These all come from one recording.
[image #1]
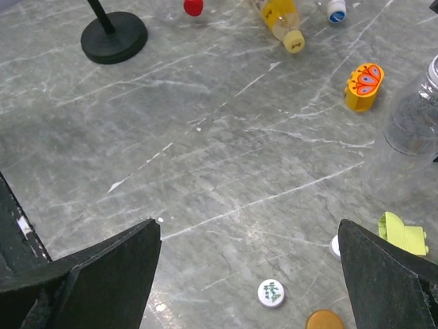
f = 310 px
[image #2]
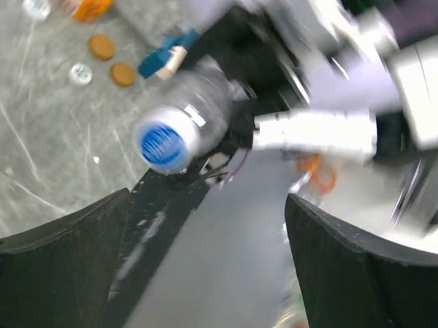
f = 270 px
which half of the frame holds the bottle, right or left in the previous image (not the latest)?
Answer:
right
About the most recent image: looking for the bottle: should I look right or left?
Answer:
left
